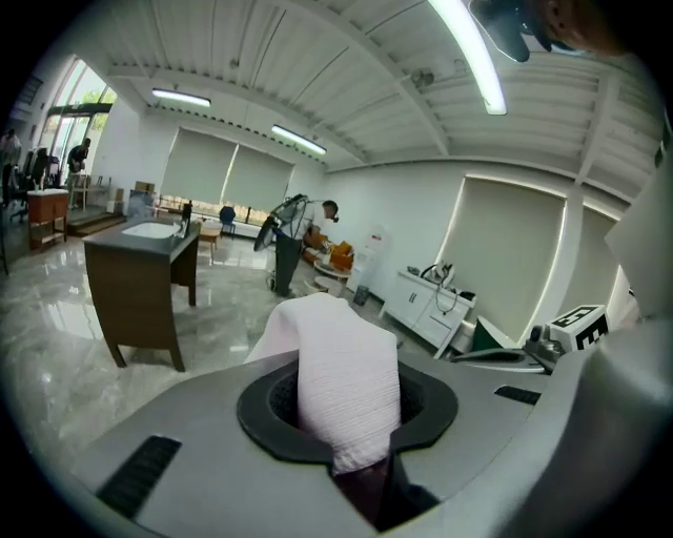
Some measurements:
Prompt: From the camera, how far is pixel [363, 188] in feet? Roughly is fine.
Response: About 11 feet.

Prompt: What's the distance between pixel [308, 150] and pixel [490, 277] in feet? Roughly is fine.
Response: About 16 feet.

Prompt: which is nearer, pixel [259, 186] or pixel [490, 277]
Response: Pixel [490, 277].

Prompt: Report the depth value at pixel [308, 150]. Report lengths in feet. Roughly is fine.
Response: About 12 feet.

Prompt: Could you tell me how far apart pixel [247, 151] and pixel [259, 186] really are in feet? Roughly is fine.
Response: About 3 feet.

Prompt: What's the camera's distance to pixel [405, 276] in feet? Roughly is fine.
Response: About 7 feet.

